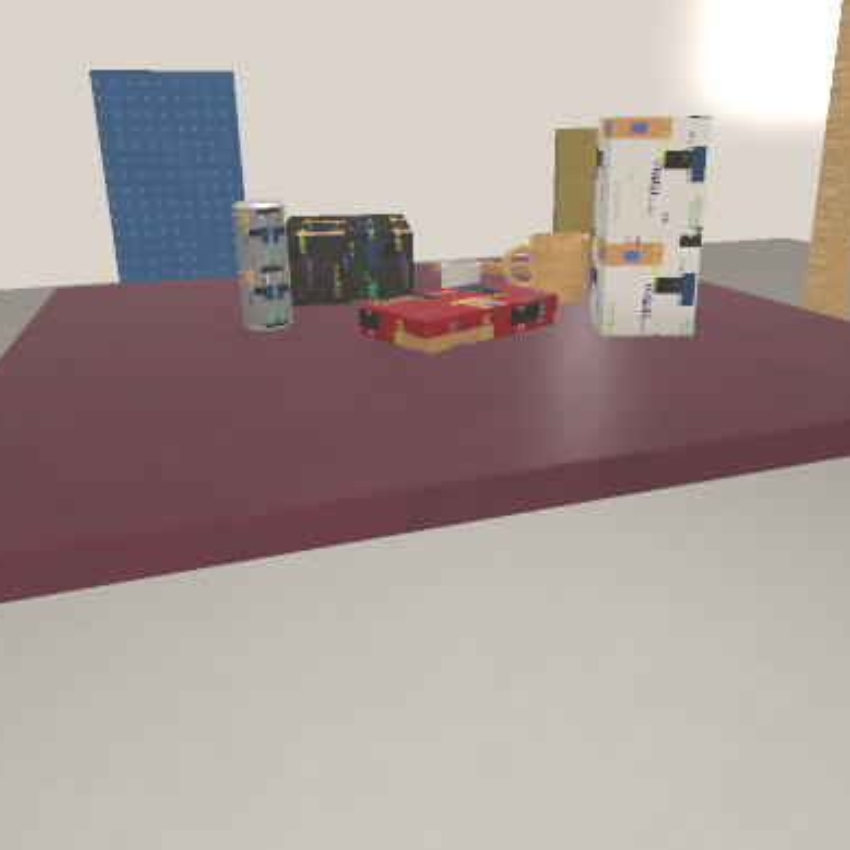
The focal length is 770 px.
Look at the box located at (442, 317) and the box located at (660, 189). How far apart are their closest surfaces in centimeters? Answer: 3.9 centimeters
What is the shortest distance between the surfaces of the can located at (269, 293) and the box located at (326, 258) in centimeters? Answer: 7.3 centimeters
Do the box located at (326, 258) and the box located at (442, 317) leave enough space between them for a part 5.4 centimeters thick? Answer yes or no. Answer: yes
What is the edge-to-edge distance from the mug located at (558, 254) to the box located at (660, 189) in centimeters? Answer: 7.5 centimeters
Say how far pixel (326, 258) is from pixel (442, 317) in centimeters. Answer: 25.7 centimeters
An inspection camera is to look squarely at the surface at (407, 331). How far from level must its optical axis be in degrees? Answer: 1 degree
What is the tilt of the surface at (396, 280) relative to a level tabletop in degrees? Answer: 90 degrees
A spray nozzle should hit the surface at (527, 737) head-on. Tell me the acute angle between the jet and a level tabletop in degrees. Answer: 90 degrees
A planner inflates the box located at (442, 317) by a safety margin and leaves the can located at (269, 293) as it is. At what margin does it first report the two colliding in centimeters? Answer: 8.5 centimeters
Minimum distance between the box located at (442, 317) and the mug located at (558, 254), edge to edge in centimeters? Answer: 3.3 centimeters
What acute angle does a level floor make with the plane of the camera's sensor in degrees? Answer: 69 degrees
